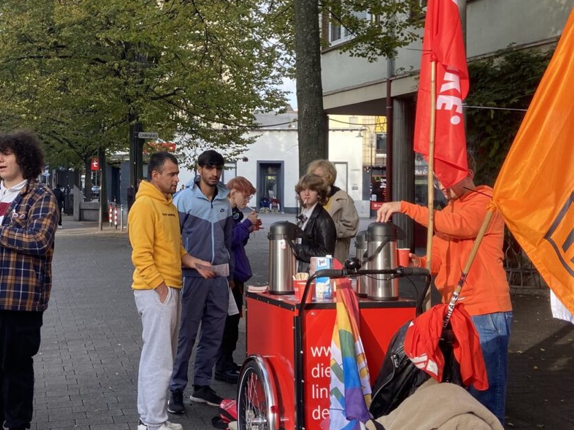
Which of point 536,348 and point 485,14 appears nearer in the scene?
point 536,348

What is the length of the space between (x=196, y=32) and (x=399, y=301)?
46.0 feet

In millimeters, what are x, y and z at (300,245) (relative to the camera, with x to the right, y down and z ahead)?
(100, 226, 5708)

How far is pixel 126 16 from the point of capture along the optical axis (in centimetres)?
1566

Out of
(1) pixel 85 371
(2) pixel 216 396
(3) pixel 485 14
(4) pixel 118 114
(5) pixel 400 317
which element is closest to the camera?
(5) pixel 400 317

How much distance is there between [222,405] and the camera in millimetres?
5549

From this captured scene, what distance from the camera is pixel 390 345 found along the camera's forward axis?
3741 mm

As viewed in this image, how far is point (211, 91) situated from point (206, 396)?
17093 mm

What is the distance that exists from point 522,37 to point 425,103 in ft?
28.9

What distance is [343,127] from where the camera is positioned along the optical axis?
48.4 m

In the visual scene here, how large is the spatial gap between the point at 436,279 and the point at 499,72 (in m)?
8.45

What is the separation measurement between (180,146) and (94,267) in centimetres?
1202

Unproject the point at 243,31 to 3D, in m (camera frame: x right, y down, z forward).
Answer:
(-1.02, -4.27, 18.05)

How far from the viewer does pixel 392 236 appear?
14.5 feet

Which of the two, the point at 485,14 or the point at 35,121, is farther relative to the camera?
the point at 35,121

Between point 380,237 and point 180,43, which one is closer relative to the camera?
point 380,237

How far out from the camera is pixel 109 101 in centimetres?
2276

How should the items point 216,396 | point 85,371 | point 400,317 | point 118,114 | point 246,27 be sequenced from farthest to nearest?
point 118,114, point 246,27, point 85,371, point 216,396, point 400,317

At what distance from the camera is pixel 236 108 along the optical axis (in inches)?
940

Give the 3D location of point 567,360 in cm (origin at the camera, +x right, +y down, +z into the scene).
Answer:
(283, 147, 791)

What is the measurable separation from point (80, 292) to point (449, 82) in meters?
9.67

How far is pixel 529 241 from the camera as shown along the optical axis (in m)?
3.26

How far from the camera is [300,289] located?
174 inches
